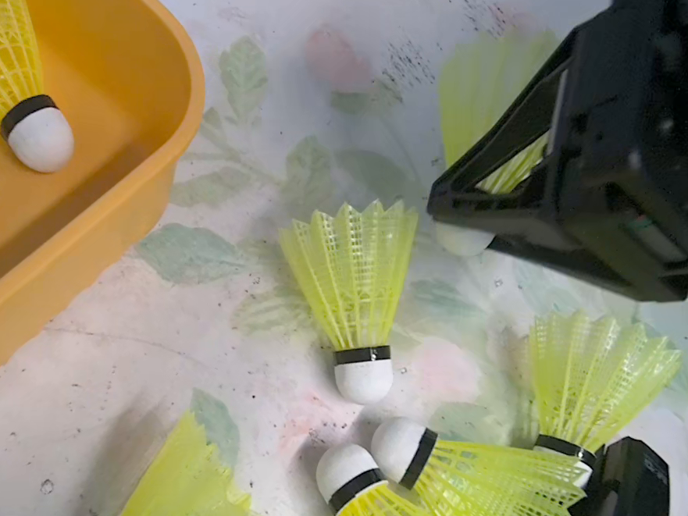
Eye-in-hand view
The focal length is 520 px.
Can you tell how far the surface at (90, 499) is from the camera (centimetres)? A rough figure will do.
18 centimetres
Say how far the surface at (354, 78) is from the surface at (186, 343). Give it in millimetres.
189 millimetres
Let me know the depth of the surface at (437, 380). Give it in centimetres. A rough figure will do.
26 centimetres
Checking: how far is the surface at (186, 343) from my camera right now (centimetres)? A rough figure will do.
22 centimetres
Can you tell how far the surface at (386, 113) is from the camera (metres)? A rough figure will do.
0.33 metres
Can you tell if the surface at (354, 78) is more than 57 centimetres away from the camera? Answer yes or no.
no
